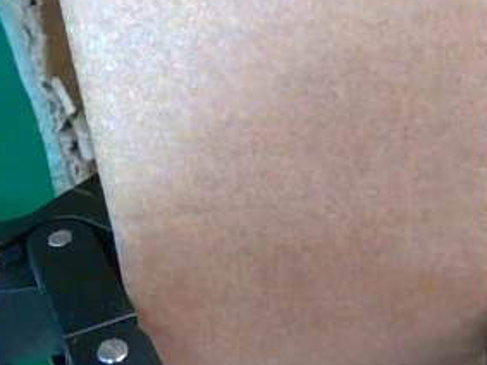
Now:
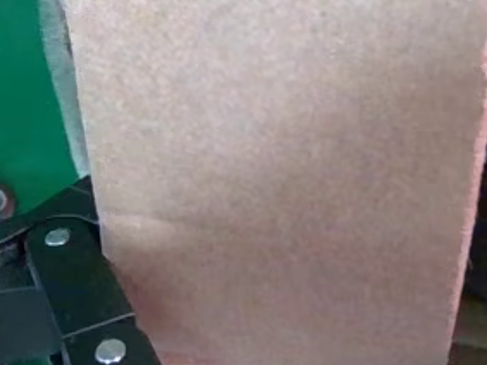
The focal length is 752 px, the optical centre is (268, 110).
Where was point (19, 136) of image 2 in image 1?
out of view
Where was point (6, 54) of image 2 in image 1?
out of view
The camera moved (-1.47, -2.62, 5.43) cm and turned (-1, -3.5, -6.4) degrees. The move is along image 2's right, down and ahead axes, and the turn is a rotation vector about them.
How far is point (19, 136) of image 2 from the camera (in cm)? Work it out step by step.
Same point in image 1: out of view, so can't triangulate
Estimated depth ≈ 99.8 cm
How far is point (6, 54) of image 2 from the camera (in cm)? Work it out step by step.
Same point in image 1: out of view, so can't triangulate
Estimated depth ≈ 91.9 cm
